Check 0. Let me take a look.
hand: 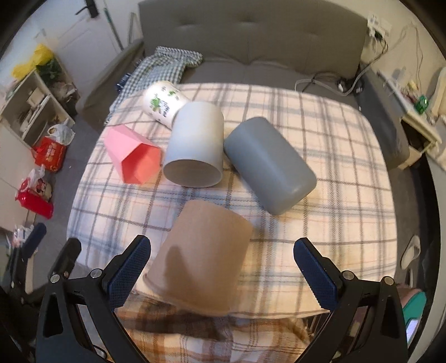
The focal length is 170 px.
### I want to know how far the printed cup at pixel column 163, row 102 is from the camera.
21.9 centimeters

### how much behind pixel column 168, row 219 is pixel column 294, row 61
40.1 centimeters

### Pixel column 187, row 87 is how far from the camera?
31.8 centimeters

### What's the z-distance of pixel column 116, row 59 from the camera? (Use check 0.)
59.2 centimeters

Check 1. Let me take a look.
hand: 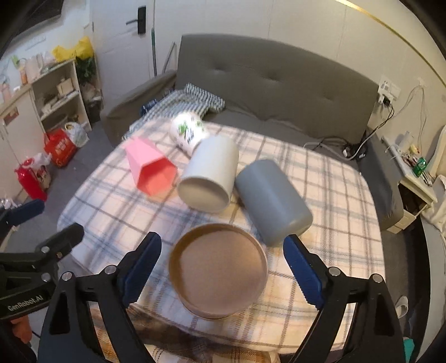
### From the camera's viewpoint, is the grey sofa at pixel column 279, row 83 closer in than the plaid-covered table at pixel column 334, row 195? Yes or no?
no

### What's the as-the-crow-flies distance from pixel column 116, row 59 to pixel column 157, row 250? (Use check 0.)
99.4 centimeters

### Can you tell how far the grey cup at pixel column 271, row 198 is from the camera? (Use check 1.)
19.2 centimeters

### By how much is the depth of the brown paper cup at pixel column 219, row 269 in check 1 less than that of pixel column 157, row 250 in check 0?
8.1 centimeters

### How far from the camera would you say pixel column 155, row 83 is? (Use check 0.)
22.7 centimeters

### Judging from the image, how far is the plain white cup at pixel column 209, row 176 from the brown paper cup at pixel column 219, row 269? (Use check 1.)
10.8 centimeters

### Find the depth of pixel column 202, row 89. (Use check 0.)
31.1 centimeters

